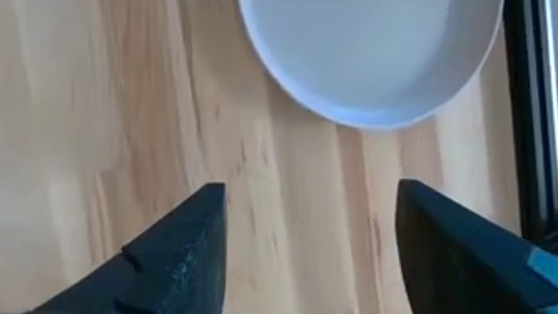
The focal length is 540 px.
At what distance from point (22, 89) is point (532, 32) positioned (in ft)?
1.108

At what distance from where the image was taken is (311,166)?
355mm

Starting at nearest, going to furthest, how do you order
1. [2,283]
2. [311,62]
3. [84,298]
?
[84,298] < [2,283] < [311,62]

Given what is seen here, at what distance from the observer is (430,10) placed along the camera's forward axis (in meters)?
0.367

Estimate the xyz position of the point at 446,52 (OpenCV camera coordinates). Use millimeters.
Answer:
(115, -72, 372)

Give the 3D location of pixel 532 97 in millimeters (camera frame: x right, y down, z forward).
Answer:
(182, -43, 393)

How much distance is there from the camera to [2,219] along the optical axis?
297 mm

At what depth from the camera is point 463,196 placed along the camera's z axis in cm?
39.9

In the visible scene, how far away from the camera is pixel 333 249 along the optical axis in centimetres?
37.0

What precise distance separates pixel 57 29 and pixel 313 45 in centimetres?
15.3

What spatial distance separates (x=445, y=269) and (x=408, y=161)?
11.90 inches

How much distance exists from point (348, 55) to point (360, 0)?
0.121ft

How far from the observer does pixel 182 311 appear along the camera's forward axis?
0.225 feet

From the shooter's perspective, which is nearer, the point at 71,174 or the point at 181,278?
the point at 181,278

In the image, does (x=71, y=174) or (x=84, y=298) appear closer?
(x=84, y=298)

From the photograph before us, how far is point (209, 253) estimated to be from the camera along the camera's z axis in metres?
0.083

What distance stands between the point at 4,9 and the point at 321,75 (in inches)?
7.44

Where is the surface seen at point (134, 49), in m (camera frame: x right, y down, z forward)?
(-0.083, -0.062, 0.306)

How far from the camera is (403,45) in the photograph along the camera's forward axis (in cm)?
36.4

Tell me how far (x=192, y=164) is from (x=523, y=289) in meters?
0.274

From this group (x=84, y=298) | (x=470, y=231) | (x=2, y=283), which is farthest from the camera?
(x=2, y=283)

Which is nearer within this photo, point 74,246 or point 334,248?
point 74,246

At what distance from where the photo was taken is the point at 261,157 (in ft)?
1.125
